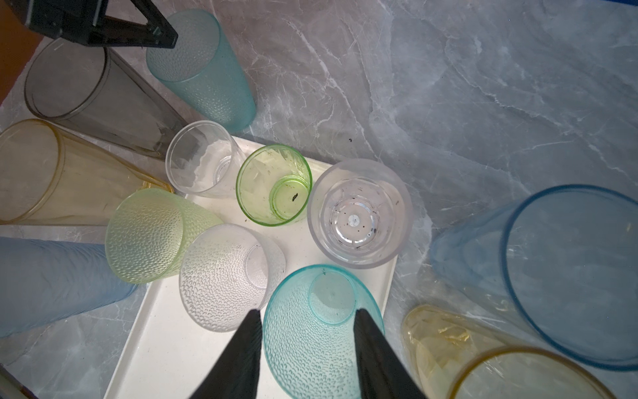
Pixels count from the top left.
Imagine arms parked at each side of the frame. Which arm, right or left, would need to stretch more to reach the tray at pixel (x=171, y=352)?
right
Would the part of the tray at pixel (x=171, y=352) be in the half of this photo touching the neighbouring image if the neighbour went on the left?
yes
